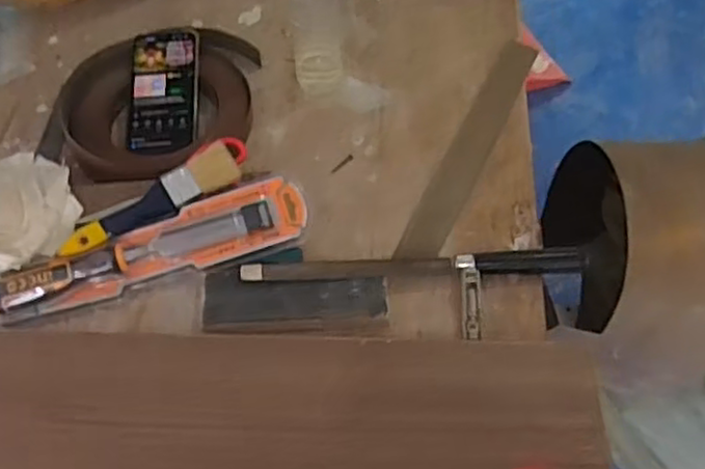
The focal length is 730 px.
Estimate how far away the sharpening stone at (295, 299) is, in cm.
69.5
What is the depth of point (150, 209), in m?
0.715
